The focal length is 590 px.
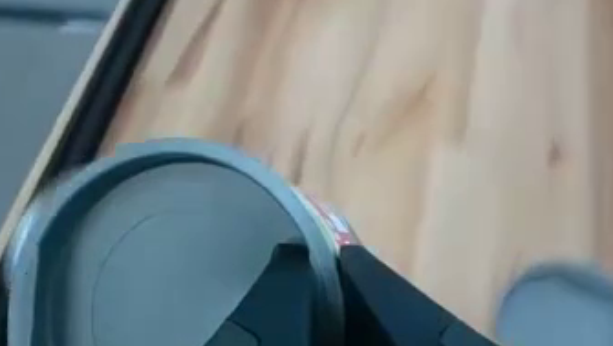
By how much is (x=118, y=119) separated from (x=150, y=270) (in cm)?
34.2

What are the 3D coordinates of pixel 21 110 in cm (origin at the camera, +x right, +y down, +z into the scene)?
(-80.3, -17.5, 161.2)

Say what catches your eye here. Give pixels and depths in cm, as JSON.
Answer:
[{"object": "can", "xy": [141, 284], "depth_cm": 11.3}]

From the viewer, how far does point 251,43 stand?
0.453 m

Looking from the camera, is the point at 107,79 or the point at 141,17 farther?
the point at 141,17

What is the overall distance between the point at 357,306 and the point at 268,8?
0.416 m

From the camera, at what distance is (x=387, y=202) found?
1.217 ft

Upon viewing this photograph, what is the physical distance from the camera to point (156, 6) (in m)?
0.480

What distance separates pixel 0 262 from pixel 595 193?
0.366 meters

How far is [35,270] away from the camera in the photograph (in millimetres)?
111

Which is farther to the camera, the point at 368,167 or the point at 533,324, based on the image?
the point at 368,167

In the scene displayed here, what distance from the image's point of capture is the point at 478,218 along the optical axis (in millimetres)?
358

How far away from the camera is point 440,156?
1.254 feet

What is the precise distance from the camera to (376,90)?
0.415 m

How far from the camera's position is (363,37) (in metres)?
0.442

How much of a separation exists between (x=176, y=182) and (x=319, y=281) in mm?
36

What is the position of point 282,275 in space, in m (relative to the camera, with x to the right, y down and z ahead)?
(-0.004, 0.016, 0.091)

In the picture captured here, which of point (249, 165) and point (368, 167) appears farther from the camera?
point (368, 167)
